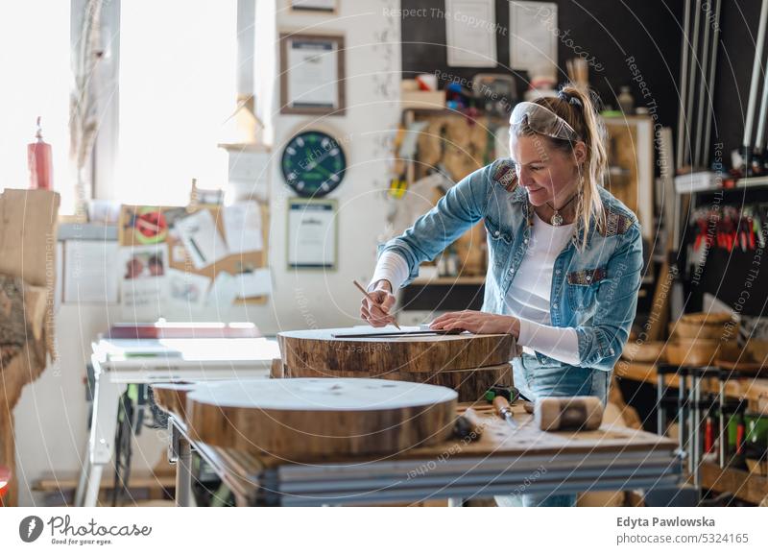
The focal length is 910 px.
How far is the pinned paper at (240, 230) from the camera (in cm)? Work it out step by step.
Opposite edges: (244, 201), (244, 253)
Physical size ≈ 21.4 cm
Apparent size = 253 − 201 = 52 px
Depth = focal length × physical size / apparent size = 910 × 21.4 / 52 = 374.5 cm
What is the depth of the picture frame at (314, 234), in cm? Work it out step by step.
Opposite edges: (311, 199), (311, 269)
Physical size ≈ 29.3 cm
Apparent size = 269 − 199 = 70 px
Depth = focal length × physical size / apparent size = 910 × 29.3 / 70 = 380.9 cm
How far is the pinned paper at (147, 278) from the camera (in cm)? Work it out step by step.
Opposite edges: (144, 246), (143, 321)
Physical size ≈ 30.4 cm
Apparent size = √((144 − 143)² + (321 − 246)²) = 75 px
Depth = focal length × physical size / apparent size = 910 × 30.4 / 75 = 368.9 cm
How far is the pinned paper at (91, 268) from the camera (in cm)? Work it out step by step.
Opposite edges: (91, 240), (91, 304)
Physical size ≈ 25.3 cm
Apparent size = 304 − 240 = 64 px
Depth = focal length × physical size / apparent size = 910 × 25.3 / 64 = 359.7 cm
